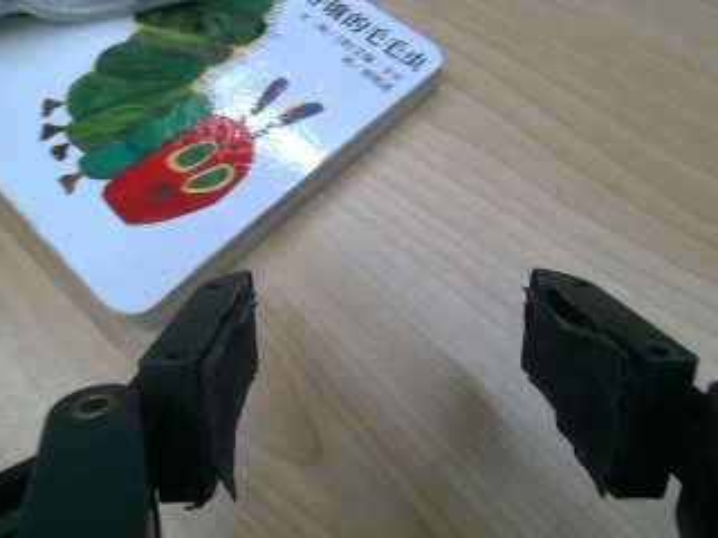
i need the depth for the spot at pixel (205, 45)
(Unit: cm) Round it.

16

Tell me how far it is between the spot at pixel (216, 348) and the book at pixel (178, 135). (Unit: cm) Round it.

9

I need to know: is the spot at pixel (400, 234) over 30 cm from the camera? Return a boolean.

false

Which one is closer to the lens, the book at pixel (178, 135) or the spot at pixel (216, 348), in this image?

spot at pixel (216, 348)

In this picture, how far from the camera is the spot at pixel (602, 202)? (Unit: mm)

146

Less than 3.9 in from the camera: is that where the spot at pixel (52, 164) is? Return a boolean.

false

